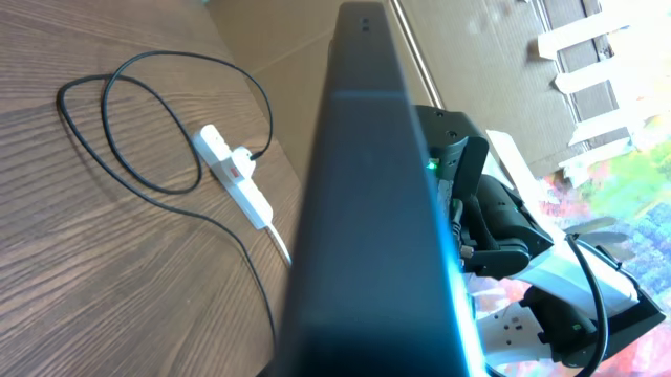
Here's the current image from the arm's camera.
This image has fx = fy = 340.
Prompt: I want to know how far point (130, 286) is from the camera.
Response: 343 millimeters

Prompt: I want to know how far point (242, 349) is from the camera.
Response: 458 millimeters

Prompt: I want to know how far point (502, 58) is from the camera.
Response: 854 millimeters

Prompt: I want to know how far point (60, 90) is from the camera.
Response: 363 millimeters

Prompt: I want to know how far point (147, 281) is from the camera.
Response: 364 millimeters

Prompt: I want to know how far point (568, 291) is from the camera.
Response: 346 millimeters

